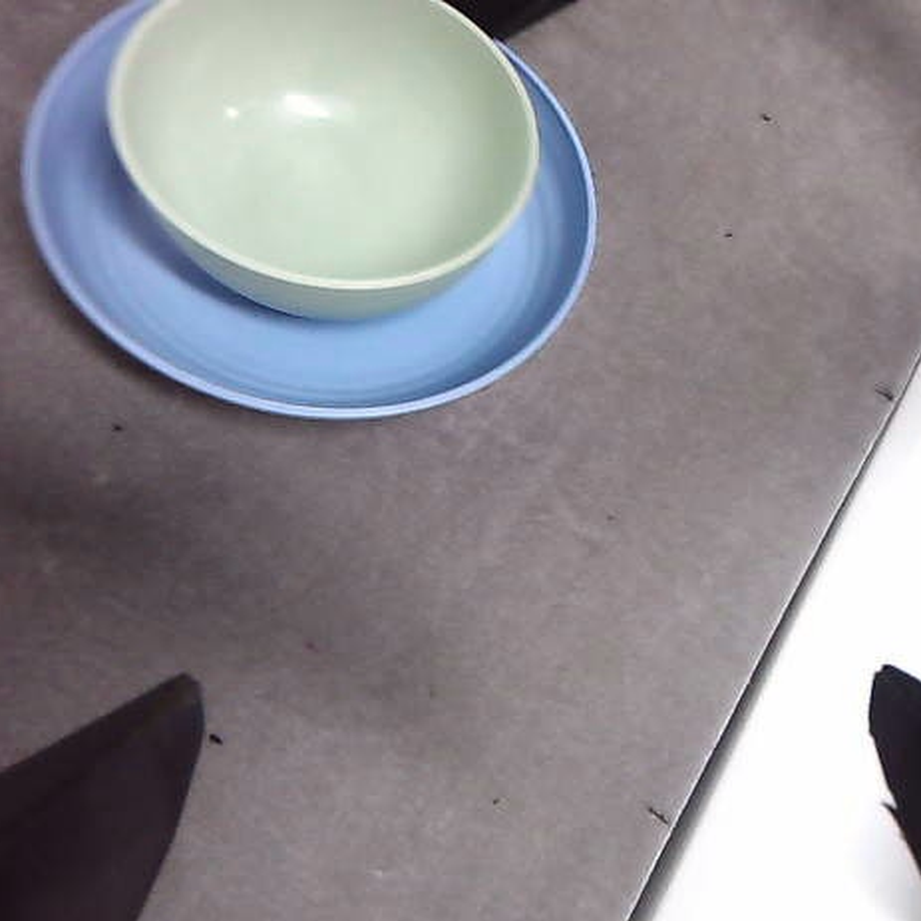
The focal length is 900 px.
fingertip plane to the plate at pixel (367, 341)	26.0 cm
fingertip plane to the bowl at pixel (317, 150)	30.6 cm
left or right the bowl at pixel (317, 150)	Left
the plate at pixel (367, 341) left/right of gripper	Left
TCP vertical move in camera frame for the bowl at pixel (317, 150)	Up
